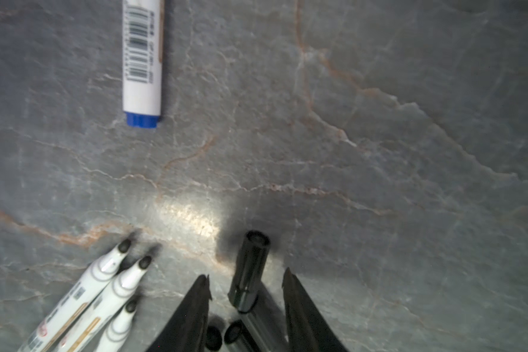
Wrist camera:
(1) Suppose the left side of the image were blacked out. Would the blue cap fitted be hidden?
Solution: yes
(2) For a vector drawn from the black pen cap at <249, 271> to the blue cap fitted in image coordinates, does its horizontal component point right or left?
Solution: left
